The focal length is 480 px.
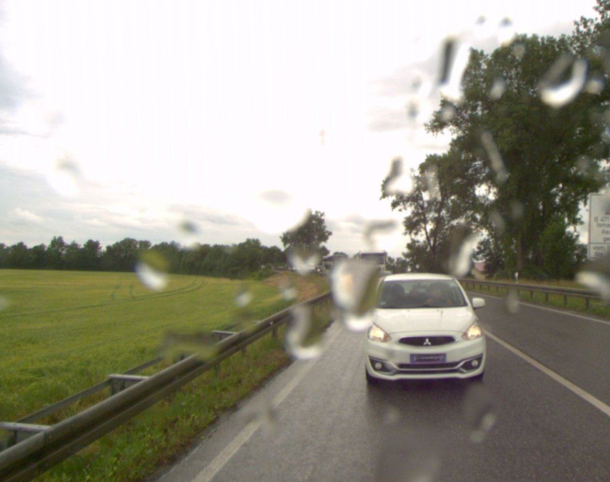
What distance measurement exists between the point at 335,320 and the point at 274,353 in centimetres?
680

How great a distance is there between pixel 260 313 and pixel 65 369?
14.4 meters

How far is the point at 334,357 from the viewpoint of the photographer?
9135mm

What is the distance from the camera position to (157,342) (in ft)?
54.1

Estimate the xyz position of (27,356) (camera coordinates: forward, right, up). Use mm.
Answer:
(15759, -7804, -3456)

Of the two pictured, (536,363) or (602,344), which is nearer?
(536,363)

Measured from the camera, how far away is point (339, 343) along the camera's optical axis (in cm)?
1107

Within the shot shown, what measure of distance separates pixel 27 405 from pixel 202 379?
182 inches

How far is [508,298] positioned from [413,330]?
1935 cm

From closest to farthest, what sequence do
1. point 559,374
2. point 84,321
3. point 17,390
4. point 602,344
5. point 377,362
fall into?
point 377,362, point 559,374, point 602,344, point 17,390, point 84,321

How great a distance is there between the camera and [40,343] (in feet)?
60.0

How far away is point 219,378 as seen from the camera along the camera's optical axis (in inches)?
298

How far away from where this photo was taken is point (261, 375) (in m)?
7.53

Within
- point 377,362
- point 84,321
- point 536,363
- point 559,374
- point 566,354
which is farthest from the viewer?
point 84,321

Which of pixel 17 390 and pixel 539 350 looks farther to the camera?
pixel 17 390

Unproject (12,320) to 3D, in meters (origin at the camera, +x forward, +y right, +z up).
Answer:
(26.60, -13.73, -4.04)

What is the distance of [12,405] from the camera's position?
9.14 meters

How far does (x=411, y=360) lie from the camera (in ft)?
18.4

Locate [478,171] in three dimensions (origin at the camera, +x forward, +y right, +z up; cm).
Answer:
(5463, 2106, 832)

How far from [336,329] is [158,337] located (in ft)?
24.7

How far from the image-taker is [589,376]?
6363 mm

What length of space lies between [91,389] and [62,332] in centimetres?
1198

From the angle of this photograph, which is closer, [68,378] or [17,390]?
[17,390]
